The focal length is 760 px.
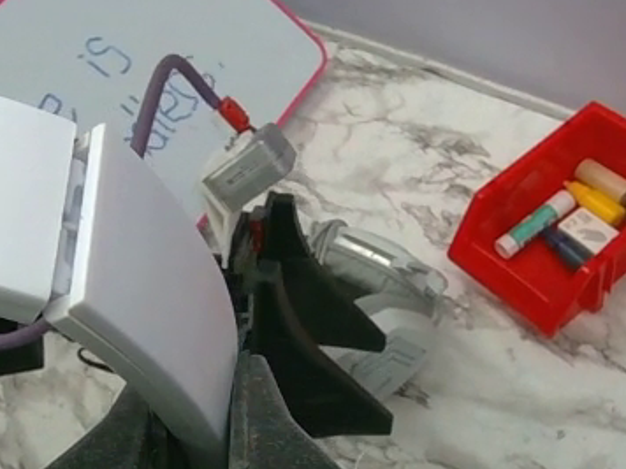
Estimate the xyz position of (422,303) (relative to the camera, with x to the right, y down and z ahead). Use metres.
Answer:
(0.088, 0.056, 0.630)

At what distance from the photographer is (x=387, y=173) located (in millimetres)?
813

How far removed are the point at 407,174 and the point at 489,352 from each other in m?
0.22

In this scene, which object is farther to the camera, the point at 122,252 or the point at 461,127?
the point at 461,127

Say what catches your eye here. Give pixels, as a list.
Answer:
- band [143, 266]

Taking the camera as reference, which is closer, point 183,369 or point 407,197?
point 183,369

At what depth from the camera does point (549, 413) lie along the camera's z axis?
2.040 feet

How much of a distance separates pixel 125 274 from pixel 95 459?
2.2 centimetres

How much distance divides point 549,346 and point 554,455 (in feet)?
0.31

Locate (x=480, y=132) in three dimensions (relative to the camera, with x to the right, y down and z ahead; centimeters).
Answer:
(17.2, -10.5, 81.6)

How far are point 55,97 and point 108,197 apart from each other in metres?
0.71

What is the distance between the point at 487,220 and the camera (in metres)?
0.69

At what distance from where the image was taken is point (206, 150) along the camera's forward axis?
0.81 m

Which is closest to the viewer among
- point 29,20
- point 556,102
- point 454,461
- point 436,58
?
point 454,461

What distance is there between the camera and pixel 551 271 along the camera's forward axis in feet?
2.27

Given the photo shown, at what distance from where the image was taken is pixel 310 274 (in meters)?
0.50

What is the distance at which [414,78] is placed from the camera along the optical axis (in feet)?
2.92

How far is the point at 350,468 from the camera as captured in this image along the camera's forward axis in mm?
630
